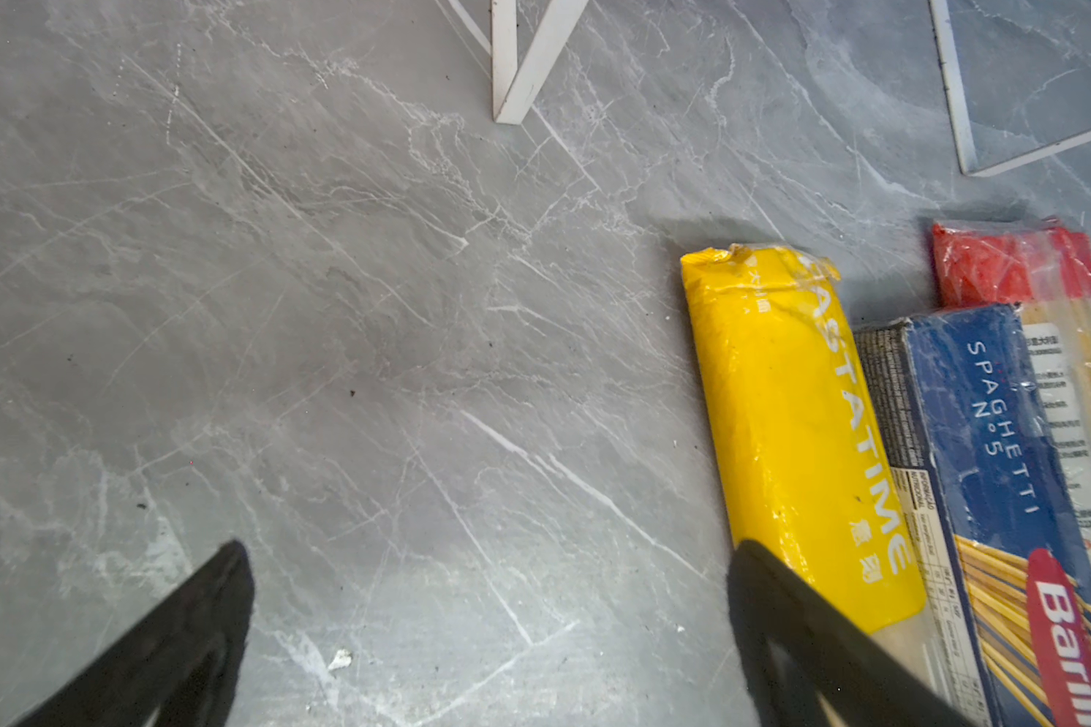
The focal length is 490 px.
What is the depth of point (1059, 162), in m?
0.31
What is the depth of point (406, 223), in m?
0.21
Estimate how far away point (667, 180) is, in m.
0.24
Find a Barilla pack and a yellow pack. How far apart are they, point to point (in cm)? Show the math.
Barilla pack: at (1010, 584), depth ≈ 20.0 cm
Yellow pack: at (800, 456), depth ≈ 19.9 cm
Gap across the image ≈ 9.9 cm
Depth gap = 20.0 − 19.9 = 0.1 cm
Straight-line distance = √(gap across the image² + depth gap²) = √(9.9² + 0.1²) = 9.9 cm
